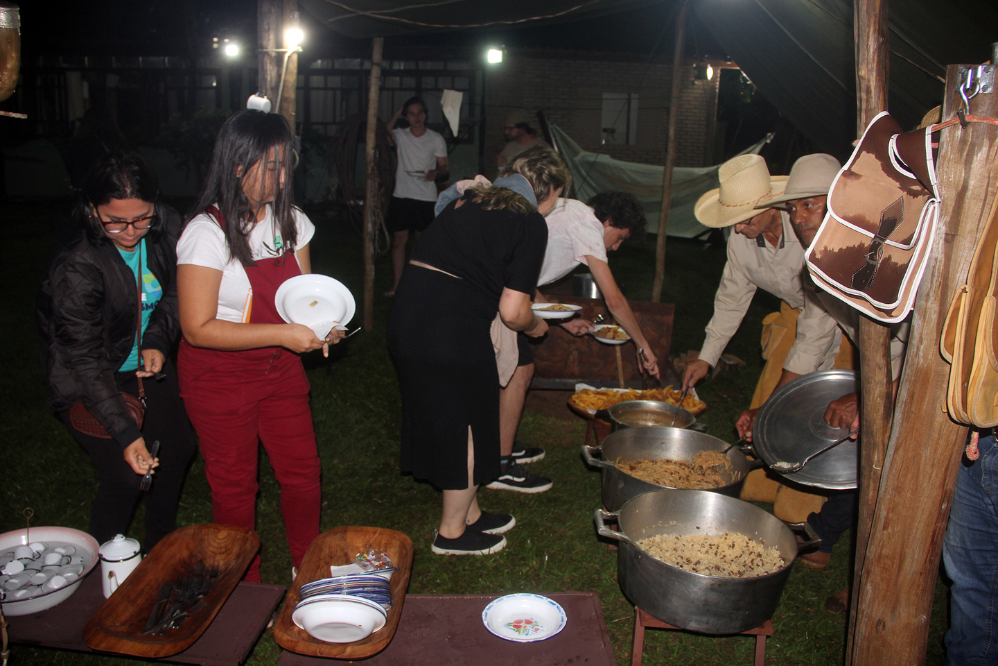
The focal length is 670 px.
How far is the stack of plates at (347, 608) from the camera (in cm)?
197.1
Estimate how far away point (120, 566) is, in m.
2.22
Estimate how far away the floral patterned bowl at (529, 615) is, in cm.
211.9
